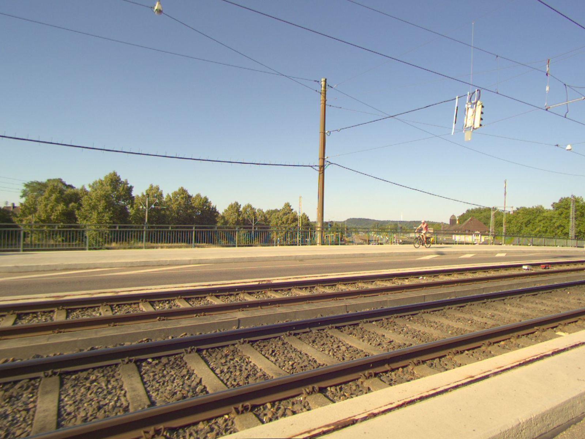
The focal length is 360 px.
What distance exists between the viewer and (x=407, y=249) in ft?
73.3

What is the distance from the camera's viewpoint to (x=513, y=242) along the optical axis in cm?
3389

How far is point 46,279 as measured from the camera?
10.3 metres

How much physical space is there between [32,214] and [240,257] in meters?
41.9

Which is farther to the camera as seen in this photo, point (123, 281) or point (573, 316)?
point (123, 281)

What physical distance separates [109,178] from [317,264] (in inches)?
2058

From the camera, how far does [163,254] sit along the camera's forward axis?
15.9m

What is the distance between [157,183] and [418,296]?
223 feet

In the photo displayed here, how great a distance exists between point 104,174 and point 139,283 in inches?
2189

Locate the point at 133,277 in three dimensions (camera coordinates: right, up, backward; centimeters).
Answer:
(-477, -168, -1067)

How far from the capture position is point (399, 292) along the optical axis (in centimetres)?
726

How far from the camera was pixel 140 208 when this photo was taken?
65.7 metres

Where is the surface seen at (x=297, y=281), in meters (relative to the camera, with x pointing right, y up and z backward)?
(0.11, -1.43, -8.61)

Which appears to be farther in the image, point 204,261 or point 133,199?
point 133,199

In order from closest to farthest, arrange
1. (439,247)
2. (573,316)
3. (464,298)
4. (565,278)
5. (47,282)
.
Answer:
(573,316) → (464,298) → (47,282) → (565,278) → (439,247)

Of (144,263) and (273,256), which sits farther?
(273,256)

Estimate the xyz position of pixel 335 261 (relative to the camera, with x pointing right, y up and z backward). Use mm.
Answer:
(1871, -1779, -15967)

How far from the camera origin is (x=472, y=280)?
9.61 meters

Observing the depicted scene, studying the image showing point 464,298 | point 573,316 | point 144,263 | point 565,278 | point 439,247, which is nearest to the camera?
point 573,316

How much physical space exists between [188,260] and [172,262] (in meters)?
0.64

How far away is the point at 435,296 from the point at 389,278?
2.57 metres

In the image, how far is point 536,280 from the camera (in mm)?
9757

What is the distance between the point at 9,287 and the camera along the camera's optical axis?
29.0 ft
